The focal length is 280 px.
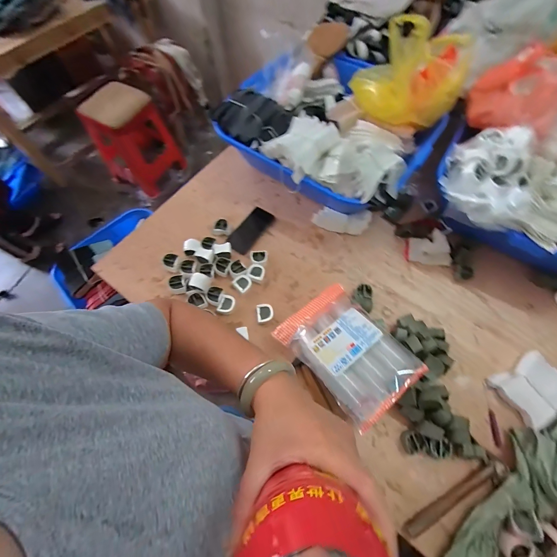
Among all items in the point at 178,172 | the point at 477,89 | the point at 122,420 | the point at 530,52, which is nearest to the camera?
the point at 122,420

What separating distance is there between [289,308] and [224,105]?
0.624 metres

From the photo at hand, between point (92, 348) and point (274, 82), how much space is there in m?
1.028

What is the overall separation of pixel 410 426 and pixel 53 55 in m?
3.013

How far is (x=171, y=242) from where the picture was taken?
0.893m

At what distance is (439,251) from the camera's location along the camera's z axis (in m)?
0.787

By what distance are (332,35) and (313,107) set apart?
0.255 meters

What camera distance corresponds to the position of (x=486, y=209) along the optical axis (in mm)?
646

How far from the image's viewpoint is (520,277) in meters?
0.790

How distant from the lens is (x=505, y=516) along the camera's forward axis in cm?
53.6

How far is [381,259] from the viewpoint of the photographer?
0.819m

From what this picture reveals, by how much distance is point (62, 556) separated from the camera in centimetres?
14.1

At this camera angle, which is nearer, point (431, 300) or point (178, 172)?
point (431, 300)

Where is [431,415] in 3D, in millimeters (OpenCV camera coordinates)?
(338, 303, 617)

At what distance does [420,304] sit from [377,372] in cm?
28.4

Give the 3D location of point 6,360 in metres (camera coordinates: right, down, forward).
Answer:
(-0.176, 0.053, 0.180)

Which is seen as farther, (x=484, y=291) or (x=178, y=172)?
(x=178, y=172)

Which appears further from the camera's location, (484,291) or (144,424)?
(484,291)

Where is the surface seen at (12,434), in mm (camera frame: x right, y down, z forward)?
(-153, 90, 161)

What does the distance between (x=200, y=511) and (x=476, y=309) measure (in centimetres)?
82.9

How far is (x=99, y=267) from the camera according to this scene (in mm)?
839

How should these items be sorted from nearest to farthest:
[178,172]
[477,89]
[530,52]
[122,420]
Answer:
[122,420] < [530,52] < [477,89] < [178,172]

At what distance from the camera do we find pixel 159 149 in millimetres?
2047
